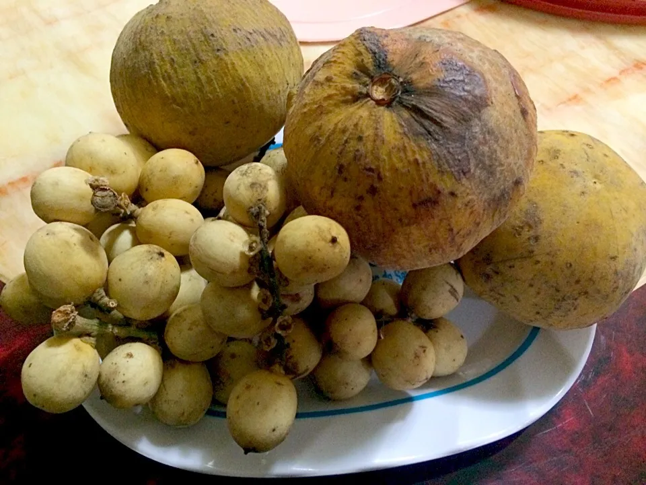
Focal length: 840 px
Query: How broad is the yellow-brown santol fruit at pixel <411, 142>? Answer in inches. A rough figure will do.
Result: 4 inches
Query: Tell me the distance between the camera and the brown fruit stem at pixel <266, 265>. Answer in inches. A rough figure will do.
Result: 12 inches
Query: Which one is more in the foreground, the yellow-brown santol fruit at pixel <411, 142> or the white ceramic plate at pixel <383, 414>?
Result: the yellow-brown santol fruit
